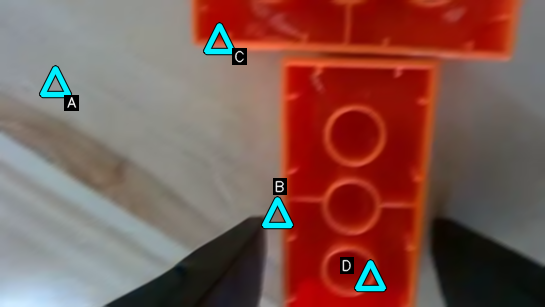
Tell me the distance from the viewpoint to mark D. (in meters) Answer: 0.090
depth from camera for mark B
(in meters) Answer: 0.122
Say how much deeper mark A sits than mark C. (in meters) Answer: 0.038
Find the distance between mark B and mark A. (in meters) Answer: 0.078
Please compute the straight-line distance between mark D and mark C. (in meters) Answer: 0.065
